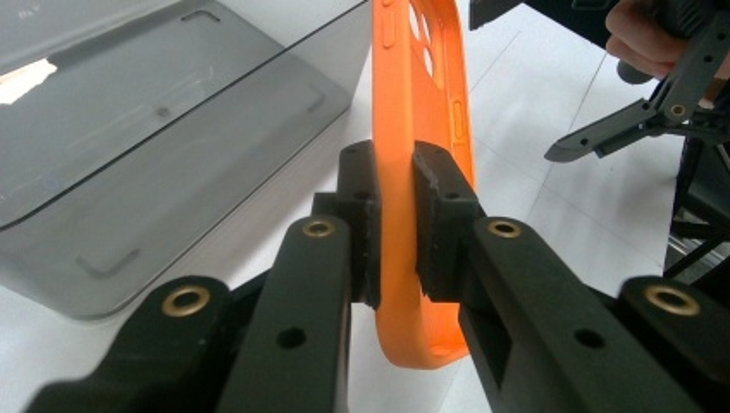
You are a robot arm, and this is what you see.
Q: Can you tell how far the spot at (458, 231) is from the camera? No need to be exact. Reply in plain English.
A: Along the camera's viewing axis, the spot at (458, 231) is 86 mm out.
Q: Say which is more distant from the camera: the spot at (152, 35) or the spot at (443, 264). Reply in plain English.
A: Comparing the spot at (443, 264) and the spot at (152, 35), the more distant object is the spot at (152, 35).
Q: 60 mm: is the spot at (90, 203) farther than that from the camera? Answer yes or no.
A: yes
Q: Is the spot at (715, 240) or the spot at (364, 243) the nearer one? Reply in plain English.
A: Between the spot at (715, 240) and the spot at (364, 243), the one closer to the camera is the spot at (364, 243).
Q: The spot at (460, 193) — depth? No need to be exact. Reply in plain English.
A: The estimated depth of the spot at (460, 193) from the camera is 88 mm.
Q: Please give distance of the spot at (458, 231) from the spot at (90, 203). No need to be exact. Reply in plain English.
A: The direct distance between the spot at (458, 231) and the spot at (90, 203) works out to 112 mm.
